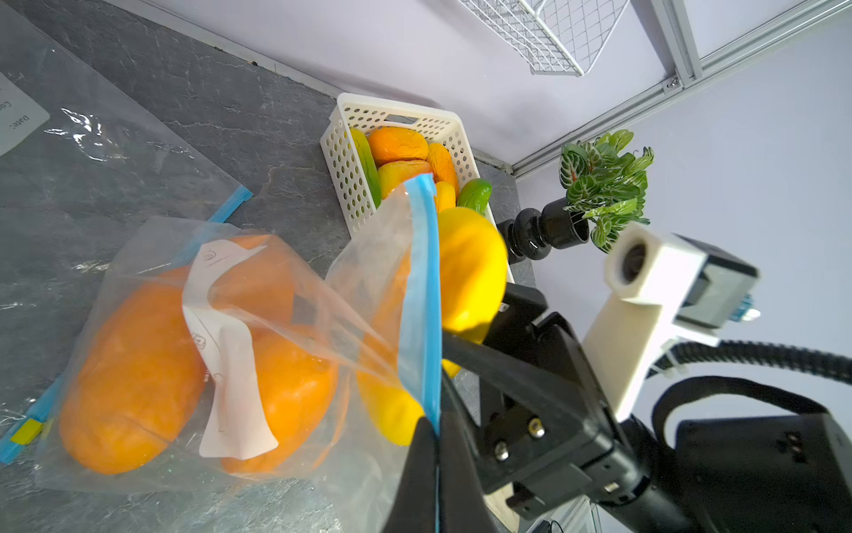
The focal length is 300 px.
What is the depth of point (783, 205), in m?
0.520
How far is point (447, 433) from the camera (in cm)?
8.2
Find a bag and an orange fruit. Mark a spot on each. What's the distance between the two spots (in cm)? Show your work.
Bag: pixel (161, 404), depth ≈ 20.9 cm
Orange fruit: pixel (395, 143), depth ≈ 43.4 cm
Difference in the image plane ≈ 29.0 cm
Depth difference = 43.4 - 20.9 = 22.5 cm
Straight-line distance = √(difference in the image plane² + depth difference²) = √(29.0² + 22.5²) = 36.7 cm
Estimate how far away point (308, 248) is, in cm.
38.3
